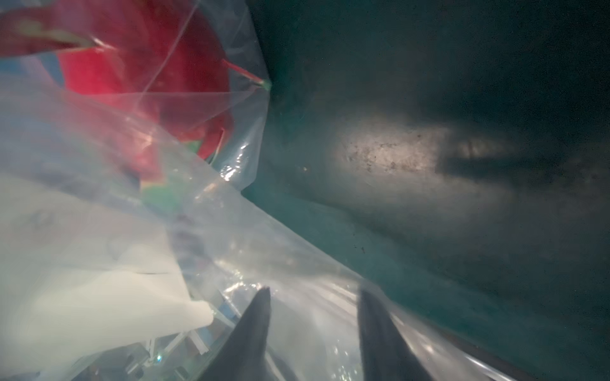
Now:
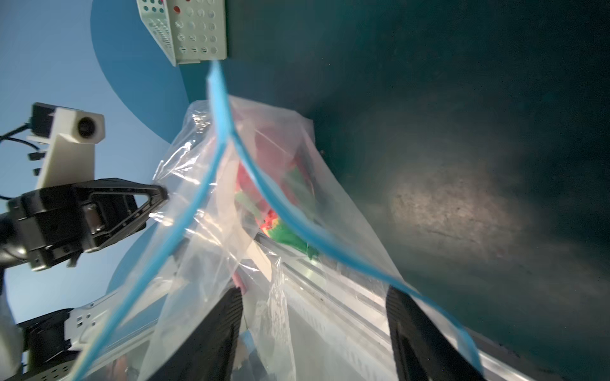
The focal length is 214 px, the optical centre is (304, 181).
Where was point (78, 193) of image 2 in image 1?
moved
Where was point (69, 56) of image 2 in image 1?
out of view
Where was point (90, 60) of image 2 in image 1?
out of view
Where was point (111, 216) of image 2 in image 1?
moved
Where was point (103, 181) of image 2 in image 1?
moved
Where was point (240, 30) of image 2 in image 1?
out of view
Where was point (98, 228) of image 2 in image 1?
moved
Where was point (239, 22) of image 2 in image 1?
out of view
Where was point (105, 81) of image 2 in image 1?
out of view
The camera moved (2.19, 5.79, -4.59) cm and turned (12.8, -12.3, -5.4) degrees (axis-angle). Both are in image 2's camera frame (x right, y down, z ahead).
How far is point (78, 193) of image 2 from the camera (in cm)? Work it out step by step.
Match in image 1: it moved, so can't triangulate
Estimated depth: about 19.8 cm
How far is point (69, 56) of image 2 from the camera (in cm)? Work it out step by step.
Match in image 1: out of view, so can't triangulate
Estimated depth: about 57.5 cm
